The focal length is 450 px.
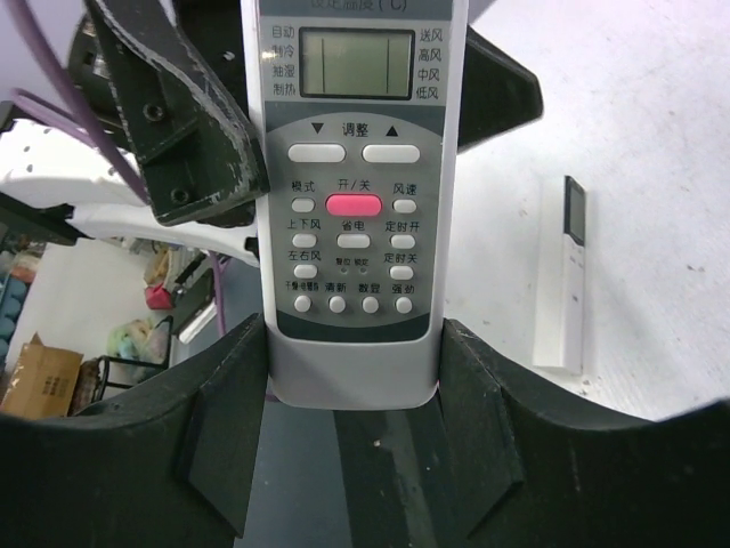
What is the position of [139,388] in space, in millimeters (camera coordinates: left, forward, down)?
(43, 87, 23)

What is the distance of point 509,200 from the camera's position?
419 millimetres

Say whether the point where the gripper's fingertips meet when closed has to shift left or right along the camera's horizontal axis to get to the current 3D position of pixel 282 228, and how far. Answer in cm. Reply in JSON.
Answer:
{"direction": "left", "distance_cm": 1.9}

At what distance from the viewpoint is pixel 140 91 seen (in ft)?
0.48

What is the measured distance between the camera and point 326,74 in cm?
10.8

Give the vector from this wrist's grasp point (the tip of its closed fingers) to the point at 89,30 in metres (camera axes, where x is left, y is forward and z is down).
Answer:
(0.126, 0.061, -0.133)

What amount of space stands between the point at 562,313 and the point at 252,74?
27.7 centimetres

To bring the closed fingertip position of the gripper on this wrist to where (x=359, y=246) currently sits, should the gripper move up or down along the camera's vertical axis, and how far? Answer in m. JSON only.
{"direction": "up", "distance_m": 0.026}

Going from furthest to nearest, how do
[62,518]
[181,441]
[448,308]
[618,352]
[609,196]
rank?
[448,308], [609,196], [618,352], [181,441], [62,518]

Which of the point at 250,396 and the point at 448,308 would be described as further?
the point at 448,308

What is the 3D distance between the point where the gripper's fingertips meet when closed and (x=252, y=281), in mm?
634

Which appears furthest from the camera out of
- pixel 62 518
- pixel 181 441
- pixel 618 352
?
pixel 618 352

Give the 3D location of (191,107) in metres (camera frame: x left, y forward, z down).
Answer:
(0.050, 0.131, -0.048)

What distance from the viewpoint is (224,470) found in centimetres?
9.5

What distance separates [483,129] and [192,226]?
352mm

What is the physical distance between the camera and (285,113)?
111 mm

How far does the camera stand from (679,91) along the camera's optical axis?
0.34 m

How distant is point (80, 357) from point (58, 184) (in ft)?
6.68

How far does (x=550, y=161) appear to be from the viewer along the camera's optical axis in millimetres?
399

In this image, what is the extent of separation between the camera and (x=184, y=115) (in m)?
0.14

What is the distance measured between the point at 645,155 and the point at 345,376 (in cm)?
32.2

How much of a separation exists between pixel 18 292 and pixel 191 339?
2.06 m

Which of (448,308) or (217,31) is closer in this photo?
(217,31)

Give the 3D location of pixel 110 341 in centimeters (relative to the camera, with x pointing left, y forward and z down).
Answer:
(130.0, 229.3, 35.7)

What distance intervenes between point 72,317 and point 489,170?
2488 mm

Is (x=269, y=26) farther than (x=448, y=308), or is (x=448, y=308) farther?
(x=448, y=308)

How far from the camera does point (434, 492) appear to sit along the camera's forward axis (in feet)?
1.21
